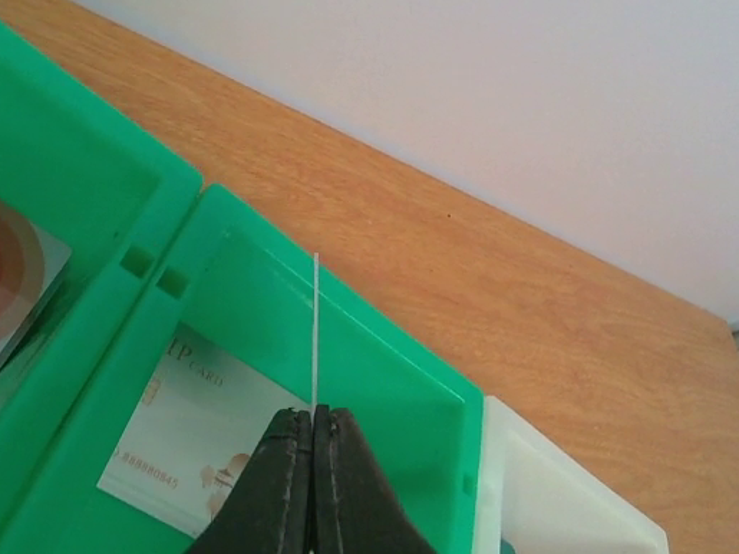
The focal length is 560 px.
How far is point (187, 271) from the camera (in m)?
0.140
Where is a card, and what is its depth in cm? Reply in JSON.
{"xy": [204, 412], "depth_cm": 19.0}
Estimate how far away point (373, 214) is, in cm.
32.5
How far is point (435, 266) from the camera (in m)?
0.343
